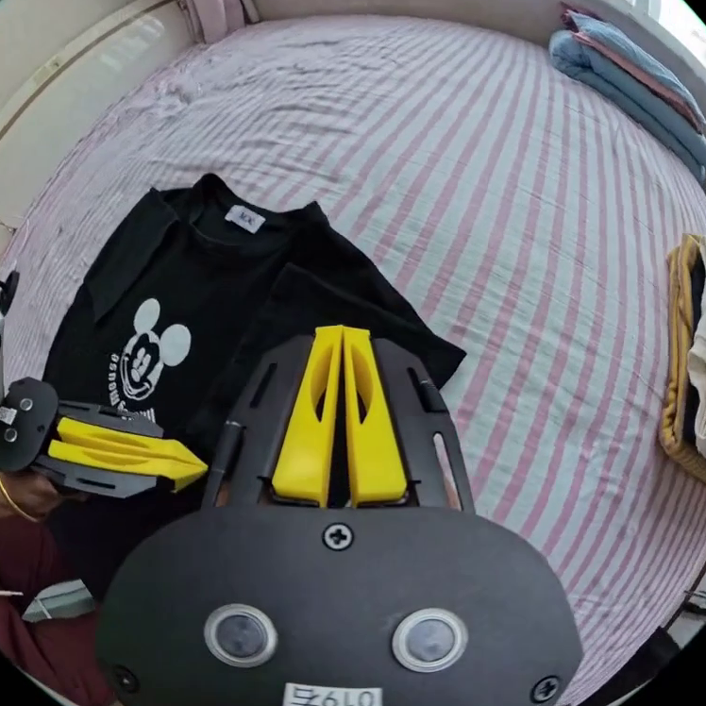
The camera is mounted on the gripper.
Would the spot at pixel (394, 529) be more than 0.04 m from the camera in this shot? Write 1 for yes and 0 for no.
1
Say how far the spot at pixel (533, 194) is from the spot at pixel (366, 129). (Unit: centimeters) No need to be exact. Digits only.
30
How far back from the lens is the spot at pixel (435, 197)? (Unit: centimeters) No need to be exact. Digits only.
32
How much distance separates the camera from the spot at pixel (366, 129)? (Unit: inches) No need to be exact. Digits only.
14
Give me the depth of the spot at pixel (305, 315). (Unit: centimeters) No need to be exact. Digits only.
29
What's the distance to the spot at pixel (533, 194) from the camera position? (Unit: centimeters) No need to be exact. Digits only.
30
